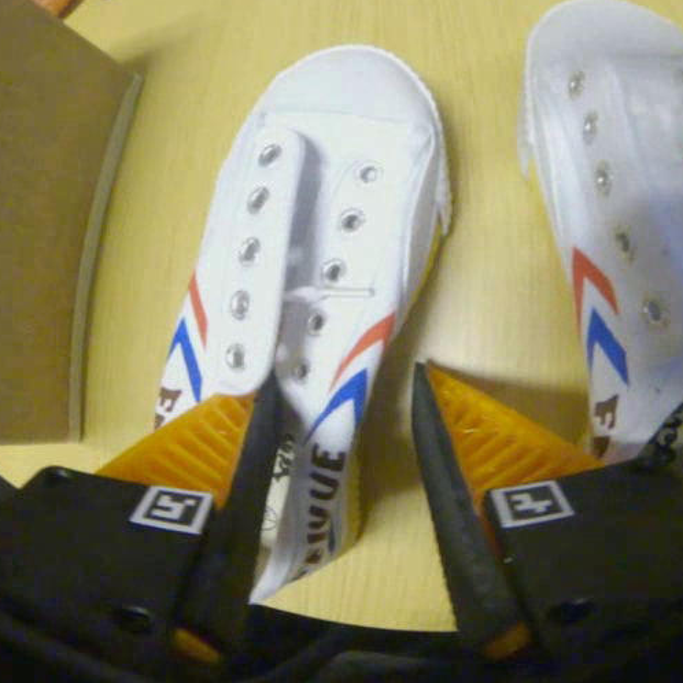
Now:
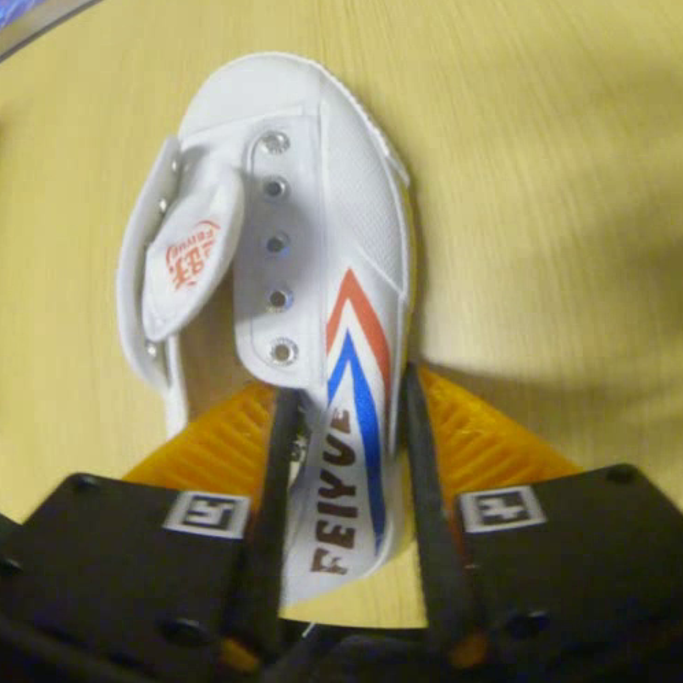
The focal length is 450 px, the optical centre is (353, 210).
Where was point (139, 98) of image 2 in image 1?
[376, 27]
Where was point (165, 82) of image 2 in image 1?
[413, 16]
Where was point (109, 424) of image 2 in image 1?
hidden
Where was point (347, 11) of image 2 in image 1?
out of view
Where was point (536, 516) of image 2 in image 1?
on the gripper
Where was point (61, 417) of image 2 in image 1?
hidden
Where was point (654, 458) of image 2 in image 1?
out of view
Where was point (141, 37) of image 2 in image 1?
out of view
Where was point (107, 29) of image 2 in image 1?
out of view
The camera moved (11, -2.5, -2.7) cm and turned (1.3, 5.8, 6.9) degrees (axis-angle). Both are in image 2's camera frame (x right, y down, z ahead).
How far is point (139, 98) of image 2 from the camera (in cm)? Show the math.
In image 1: (376, 27)
Lens distortion: too large to triangulate
Estimated depth ≈ 25.1 cm
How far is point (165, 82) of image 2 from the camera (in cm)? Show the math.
In image 1: (413, 16)
Lens distortion: too large to triangulate
Estimated depth ≈ 24.8 cm
